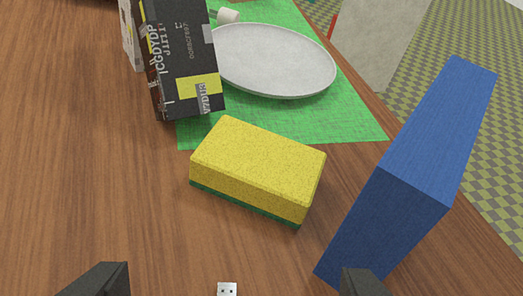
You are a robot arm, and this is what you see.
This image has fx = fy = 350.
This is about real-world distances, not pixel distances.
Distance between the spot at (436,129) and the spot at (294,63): 10.5 inches
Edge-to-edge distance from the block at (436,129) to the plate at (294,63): 3.8 inches
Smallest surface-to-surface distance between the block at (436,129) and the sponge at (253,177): 1.0 inches
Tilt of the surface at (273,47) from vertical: 90 deg
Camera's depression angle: 43 deg
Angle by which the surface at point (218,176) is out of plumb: 0 deg
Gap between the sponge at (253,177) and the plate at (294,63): 2.7 inches
